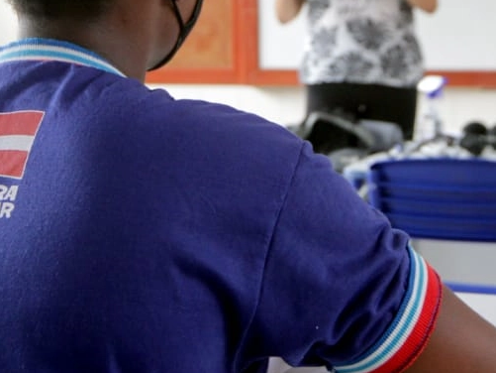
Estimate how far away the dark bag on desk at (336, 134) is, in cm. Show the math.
Edges: (289, 127), (373, 150)
Physical size ≈ 27.1 cm
Size in the image = √((373 − 289)² + (150 − 127)²) = 87 px
Focal length ≈ 1010 px
Distance from the camera = focal length × physical size / size in the image = 1010 × 27.1 / 87 = 314.6 cm
